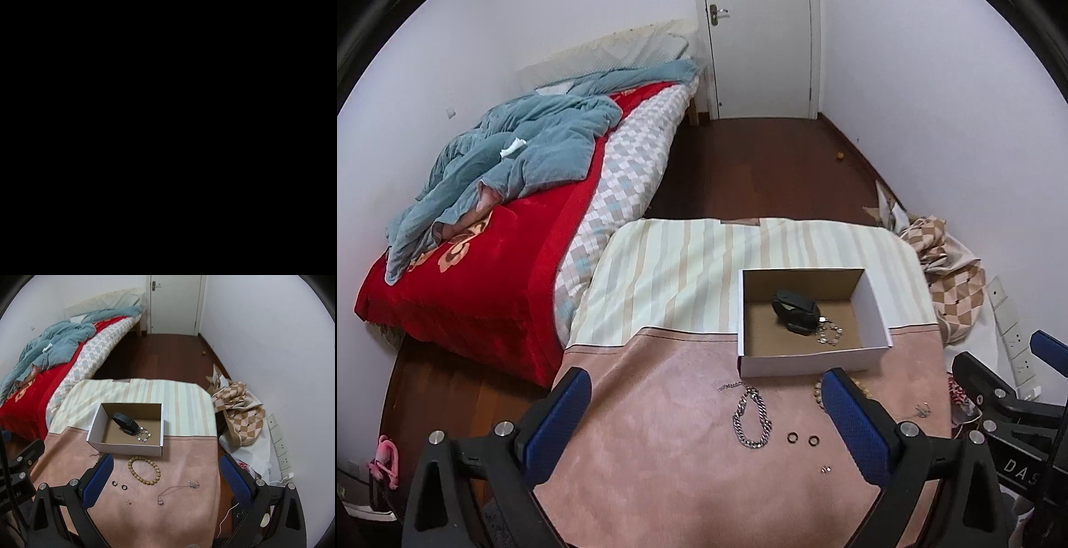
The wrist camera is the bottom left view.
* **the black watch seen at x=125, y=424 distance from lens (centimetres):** 32.6
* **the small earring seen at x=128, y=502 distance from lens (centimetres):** 24.7
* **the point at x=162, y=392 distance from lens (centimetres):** 45.1
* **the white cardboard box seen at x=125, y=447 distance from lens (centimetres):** 27.6
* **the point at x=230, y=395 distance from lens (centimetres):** 67.2
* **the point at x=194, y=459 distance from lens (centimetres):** 31.9
